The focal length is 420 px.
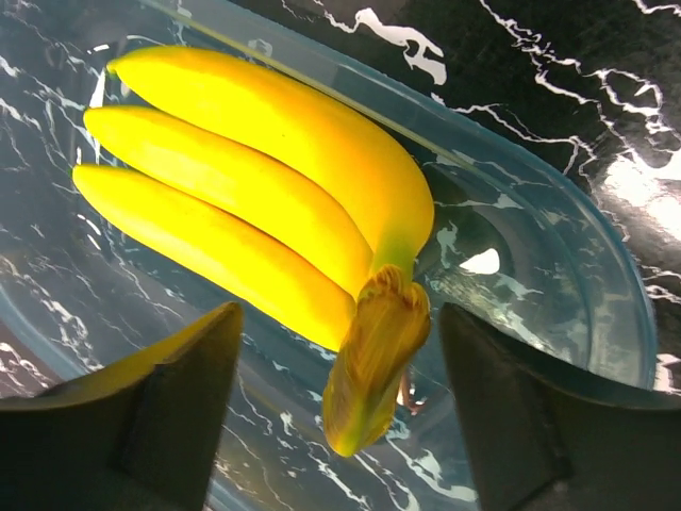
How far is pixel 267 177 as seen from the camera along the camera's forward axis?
18.4cm

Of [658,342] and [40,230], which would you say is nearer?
[658,342]

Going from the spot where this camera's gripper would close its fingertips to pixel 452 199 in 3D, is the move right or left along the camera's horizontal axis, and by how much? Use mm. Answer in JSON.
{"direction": "right", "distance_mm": 54}

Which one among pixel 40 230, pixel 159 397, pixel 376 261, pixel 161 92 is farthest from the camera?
pixel 40 230

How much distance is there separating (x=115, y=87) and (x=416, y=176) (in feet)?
0.74

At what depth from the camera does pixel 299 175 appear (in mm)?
185

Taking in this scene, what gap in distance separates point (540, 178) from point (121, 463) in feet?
0.59

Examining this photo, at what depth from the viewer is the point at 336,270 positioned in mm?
183

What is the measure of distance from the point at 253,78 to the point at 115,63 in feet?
0.21

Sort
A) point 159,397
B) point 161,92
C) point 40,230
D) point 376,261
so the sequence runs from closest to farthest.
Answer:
point 159,397 < point 376,261 < point 161,92 < point 40,230

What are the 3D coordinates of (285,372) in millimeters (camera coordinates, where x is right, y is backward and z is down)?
(-42, -294, 79)

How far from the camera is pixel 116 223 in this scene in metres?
0.20

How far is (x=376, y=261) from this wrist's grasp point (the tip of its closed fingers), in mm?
23

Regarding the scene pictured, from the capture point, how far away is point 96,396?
0.07 meters

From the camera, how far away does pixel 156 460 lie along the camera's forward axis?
84mm

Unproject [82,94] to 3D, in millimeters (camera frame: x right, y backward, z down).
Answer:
(-185, -291, -117)

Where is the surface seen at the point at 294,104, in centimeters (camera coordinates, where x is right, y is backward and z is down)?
(-2.1, -17.3, -6.4)

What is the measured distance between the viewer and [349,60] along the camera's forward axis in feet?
0.66

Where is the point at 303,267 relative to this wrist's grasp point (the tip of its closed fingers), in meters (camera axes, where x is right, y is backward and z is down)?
(-0.017, -0.046, -0.016)

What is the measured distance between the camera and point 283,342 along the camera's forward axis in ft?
0.94

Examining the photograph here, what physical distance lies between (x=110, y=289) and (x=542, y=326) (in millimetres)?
336

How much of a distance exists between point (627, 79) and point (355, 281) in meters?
0.13

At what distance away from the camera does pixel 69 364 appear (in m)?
0.43

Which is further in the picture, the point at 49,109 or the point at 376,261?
the point at 49,109

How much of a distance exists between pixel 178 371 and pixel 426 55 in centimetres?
16.6

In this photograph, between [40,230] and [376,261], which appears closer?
[376,261]

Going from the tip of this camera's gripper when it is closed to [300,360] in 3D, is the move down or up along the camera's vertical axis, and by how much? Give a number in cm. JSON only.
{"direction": "down", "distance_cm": 4.9}
